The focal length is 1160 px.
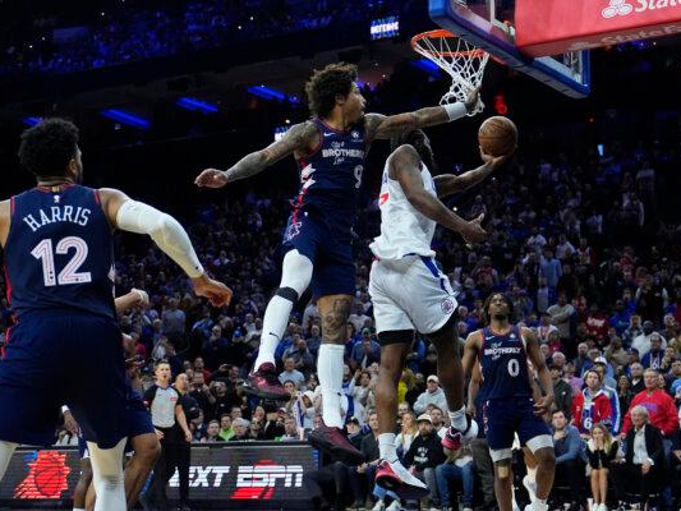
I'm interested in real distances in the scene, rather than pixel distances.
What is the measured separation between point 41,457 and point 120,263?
12627 millimetres

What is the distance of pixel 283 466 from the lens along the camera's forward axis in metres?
16.1

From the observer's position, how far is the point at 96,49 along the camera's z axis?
3281 cm

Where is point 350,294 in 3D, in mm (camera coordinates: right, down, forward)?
(65, 248, 7359)

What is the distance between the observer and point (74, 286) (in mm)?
5427

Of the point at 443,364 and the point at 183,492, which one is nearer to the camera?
the point at 443,364

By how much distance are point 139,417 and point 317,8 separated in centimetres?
2165

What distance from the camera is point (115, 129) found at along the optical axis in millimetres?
35871

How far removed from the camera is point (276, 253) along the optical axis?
2722 cm

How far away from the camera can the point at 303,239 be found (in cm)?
716

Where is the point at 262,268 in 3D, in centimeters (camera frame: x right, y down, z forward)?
(-180, 31, 2665)

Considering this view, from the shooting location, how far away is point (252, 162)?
7072 mm

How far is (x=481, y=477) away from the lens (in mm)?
14806

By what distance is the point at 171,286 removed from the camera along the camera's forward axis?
27.0 m

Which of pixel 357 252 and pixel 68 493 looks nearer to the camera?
pixel 68 493

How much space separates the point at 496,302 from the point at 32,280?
22.0 feet

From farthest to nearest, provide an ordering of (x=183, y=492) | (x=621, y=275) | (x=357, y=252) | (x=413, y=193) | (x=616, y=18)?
(x=357, y=252) → (x=621, y=275) → (x=183, y=492) → (x=616, y=18) → (x=413, y=193)

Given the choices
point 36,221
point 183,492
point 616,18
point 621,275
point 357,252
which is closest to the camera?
point 36,221

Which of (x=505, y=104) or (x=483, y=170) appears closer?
(x=483, y=170)

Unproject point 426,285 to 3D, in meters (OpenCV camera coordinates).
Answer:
(0.56, 0.20, 7.61)

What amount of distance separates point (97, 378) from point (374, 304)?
2.69m

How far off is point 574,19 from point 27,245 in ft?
22.1

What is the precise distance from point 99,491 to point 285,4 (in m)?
26.5
